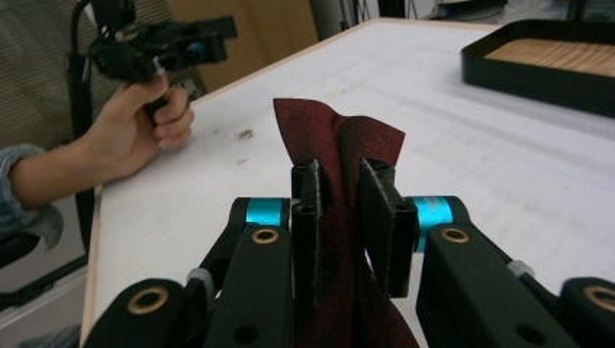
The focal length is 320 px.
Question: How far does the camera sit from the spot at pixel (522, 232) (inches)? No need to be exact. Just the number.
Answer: 7

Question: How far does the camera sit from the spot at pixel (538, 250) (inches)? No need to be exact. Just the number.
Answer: 6

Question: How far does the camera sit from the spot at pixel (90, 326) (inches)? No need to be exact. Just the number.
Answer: 8

